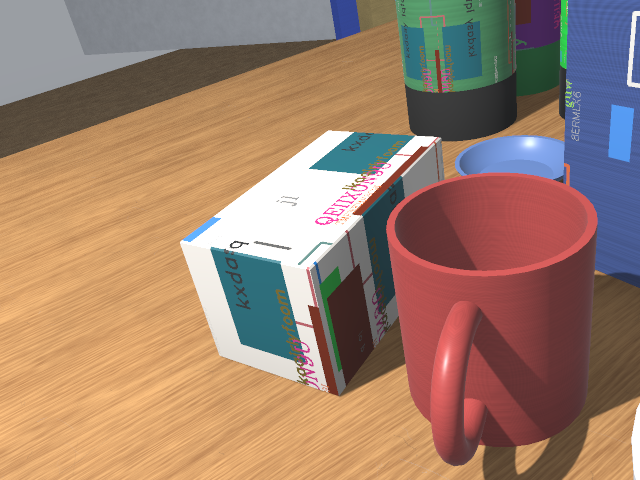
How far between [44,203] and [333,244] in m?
0.370

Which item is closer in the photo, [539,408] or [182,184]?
[539,408]

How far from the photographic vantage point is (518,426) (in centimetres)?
22.1

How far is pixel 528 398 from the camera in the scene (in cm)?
21.4

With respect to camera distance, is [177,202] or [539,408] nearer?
[539,408]

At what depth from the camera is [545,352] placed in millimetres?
205

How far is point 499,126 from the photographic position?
1.550 feet

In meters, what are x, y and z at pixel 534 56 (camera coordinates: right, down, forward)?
(0.182, -0.156, 0.514)

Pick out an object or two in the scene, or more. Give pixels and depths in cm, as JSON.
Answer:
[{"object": "bowl", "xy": [514, 157], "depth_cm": 42.1}, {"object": "mug", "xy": [506, 307], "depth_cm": 19.4}]

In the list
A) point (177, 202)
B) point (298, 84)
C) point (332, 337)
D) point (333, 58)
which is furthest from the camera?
point (333, 58)

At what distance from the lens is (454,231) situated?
259 millimetres

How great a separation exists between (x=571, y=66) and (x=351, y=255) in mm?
130

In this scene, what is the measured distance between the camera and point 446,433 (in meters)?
0.180

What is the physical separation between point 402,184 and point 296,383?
0.105 m

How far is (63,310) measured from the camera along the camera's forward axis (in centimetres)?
36.7

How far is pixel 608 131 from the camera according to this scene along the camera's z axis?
267 millimetres

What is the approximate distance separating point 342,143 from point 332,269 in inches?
4.28

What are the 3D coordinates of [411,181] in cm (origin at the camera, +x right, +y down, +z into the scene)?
(4.4, -2.8, 29.3)
